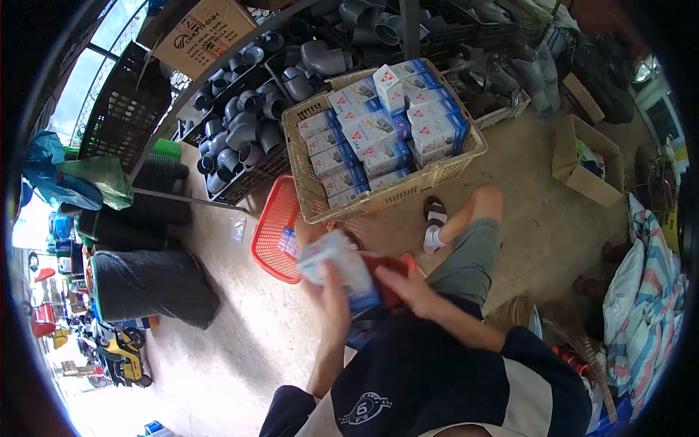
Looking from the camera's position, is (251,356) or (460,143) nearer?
(460,143)

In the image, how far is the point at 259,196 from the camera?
127.5cm

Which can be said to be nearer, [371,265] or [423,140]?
[371,265]

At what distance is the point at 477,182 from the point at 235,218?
4.652ft

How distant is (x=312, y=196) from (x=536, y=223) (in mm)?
1066

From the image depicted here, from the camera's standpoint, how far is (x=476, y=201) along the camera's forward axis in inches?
22.71

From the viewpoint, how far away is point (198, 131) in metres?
0.982

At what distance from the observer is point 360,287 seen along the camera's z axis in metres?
0.299

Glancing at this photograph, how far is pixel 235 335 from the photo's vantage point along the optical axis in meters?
1.233

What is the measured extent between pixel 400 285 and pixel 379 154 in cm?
40.1

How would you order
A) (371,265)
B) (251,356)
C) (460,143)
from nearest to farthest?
(371,265) → (460,143) → (251,356)

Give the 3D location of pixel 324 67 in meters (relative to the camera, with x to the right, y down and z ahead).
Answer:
(-0.124, -0.657, 0.774)

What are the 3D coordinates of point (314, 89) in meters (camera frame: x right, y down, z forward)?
(-0.164, -0.558, 0.809)

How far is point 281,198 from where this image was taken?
3.365ft

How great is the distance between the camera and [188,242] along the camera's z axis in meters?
1.321

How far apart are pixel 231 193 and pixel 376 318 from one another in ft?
3.218

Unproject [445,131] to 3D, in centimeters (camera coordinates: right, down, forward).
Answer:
(21.7, -21.7, 46.7)

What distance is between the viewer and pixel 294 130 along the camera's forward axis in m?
0.622

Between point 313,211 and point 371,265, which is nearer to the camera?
point 371,265

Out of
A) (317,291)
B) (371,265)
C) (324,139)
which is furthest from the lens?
(324,139)

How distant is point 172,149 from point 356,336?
6.807 feet

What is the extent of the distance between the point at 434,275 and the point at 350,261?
38.0cm

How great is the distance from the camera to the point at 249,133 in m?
0.828
